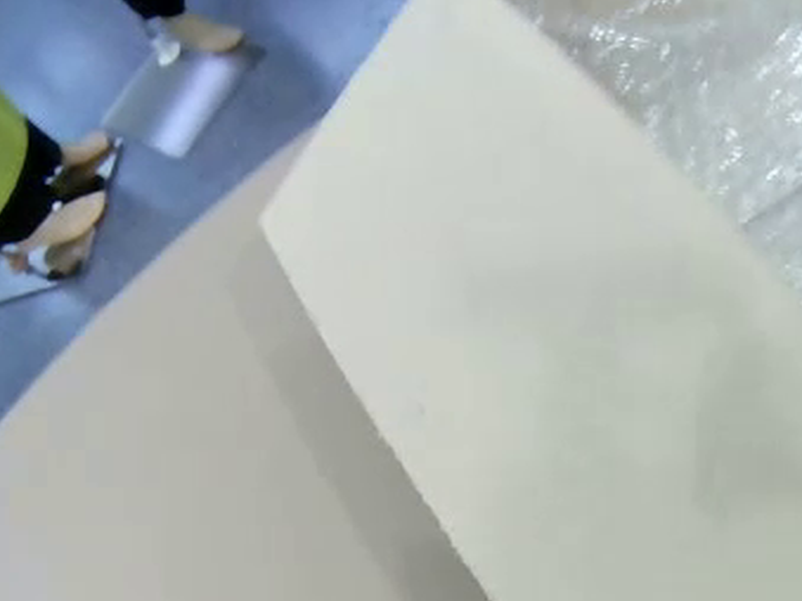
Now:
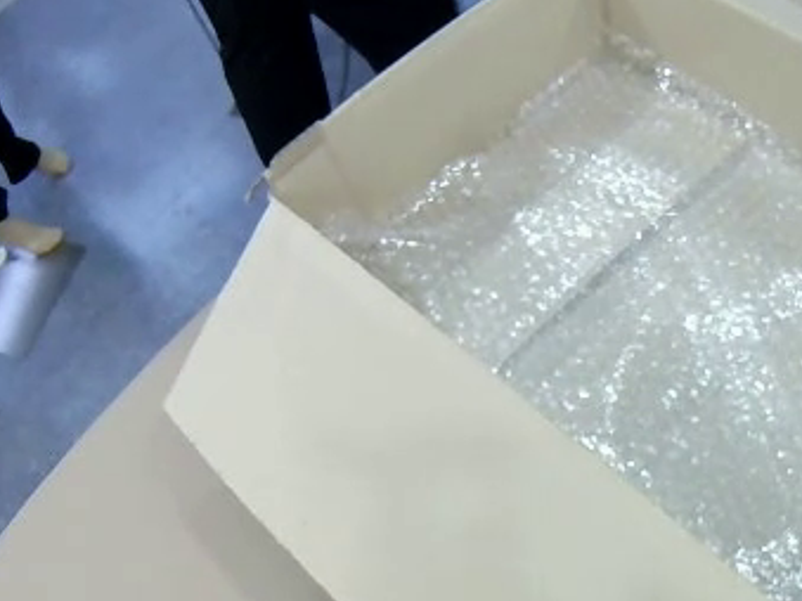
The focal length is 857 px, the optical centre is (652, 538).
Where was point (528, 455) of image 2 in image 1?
[783, 377]
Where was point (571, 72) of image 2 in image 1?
out of view
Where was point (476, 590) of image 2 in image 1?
[659, 570]
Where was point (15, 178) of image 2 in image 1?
out of view
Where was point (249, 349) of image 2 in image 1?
[379, 148]
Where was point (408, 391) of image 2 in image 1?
[603, 240]
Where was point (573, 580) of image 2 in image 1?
out of view
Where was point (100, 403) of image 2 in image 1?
hidden
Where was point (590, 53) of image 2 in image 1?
out of view
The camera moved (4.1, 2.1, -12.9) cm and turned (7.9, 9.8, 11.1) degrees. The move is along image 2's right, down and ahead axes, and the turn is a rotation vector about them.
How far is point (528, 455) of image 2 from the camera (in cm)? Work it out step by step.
Same point in image 1: (783, 377)
Lens distortion: small
With the camera's turn undone = (783, 377) rotated by (-7.9, -9.8, -11.1) degrees = (614, 490)
Parallax in x = 614 - 528 = 86 px
Pixels from centre = 614 - 652 = -38 px
Depth = (focal length * move right - pixels from centre * move ahead) / parallax = (857 * 4.1 - (-38) * (-12.9)) / 86 = (3513.7 - 490.2) / 86 = 3023.5 / 86 = 35.2 cm
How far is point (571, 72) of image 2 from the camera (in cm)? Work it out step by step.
Same point in image 1: out of view, so can't triangulate
Depth by eye ≈ 49.5 cm
